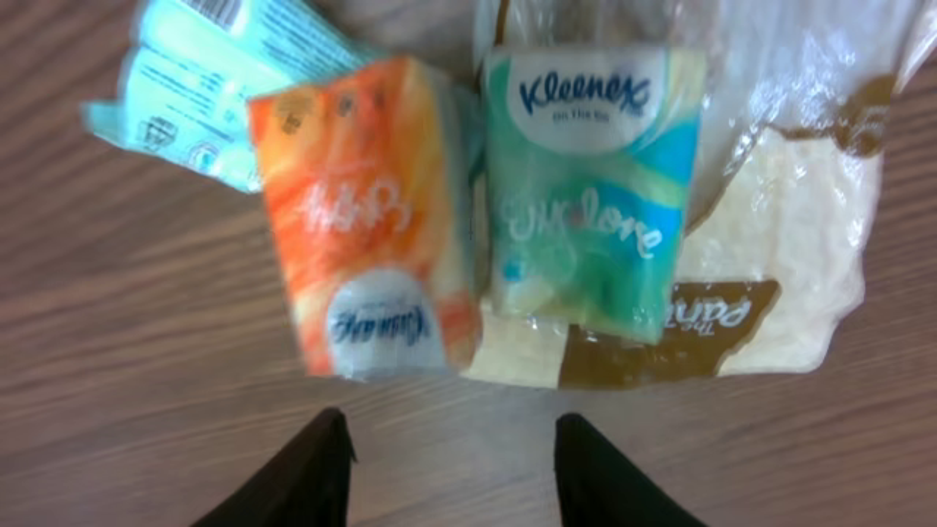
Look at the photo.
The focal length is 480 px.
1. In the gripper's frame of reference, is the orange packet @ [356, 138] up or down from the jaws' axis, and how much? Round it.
up: 0.05 metres
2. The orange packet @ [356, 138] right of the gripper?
no
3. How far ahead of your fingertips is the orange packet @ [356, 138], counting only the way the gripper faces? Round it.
0.04 metres
